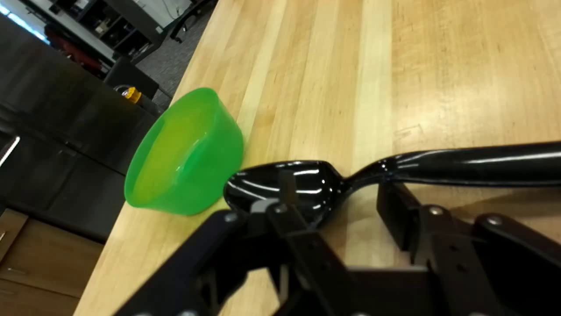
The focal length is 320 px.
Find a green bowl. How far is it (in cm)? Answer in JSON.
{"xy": [219, 154], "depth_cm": 25.6}
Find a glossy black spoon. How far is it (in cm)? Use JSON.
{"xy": [473, 164], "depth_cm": 13.2}
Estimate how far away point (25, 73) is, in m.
1.905
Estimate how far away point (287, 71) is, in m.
0.315
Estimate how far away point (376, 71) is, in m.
0.235
